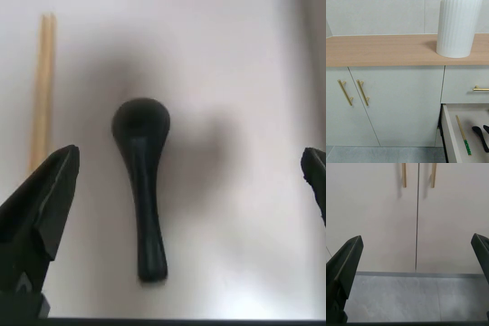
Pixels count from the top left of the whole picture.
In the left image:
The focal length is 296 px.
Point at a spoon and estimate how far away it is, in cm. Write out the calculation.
Pixel: (142, 196)
Opposite edges: (140, 98), (140, 280)
Apparent size = 280 - 98 = 182 px
Actual size ~ 14.9 cm
Distance from the camera = focal length * actual size / apparent size = 296 * 14.9 / 182 = 24.2 cm
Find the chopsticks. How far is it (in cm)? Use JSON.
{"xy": [47, 90], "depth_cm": 26.4}
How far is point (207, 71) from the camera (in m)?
0.268
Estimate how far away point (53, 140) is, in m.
0.256
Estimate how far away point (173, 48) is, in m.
0.274
